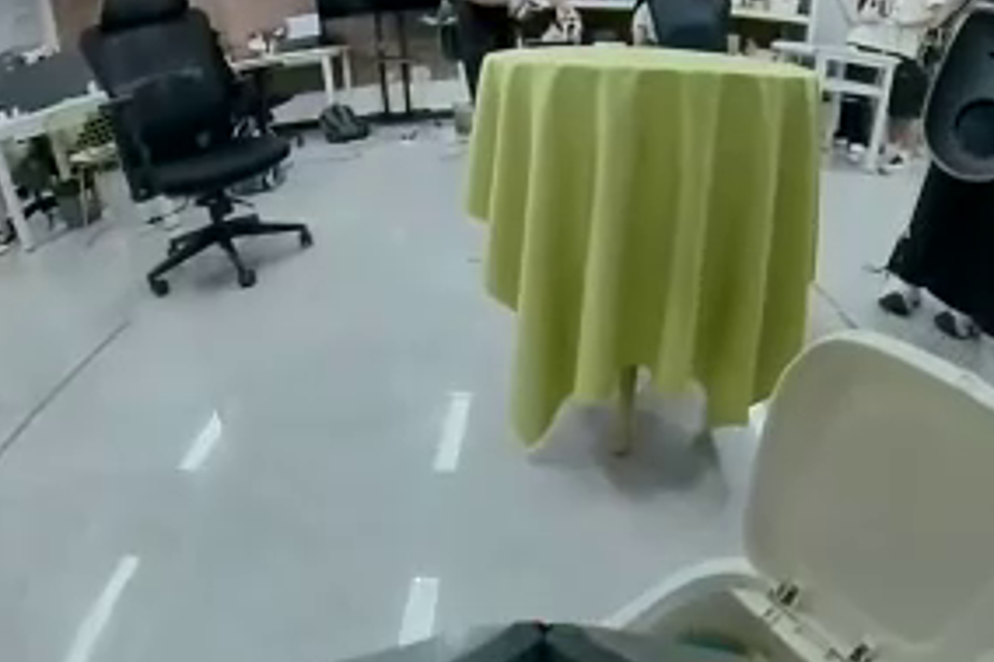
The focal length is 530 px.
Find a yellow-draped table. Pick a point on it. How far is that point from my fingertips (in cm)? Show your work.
Where the fingertips would meet: at (529, 623), depth ≈ 10.7 cm
Yellow-draped table: at (642, 215), depth ≈ 75.2 cm
Ahead = object depth − fingertip depth = 75.2 − 10.7 = 64.5 cm
Right of the fingertips ≈ 12.4 cm
Down from the fingertips ≈ -28.8 cm
Total distance = √(ahead² + right² + down²) = √(64.5² + 12.4² + (-28.8)²) = 71.7 cm
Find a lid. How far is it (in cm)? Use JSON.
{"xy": [943, 520], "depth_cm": 23.8}
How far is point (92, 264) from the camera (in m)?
2.01
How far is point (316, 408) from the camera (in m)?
1.18
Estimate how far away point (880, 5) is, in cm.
314.7
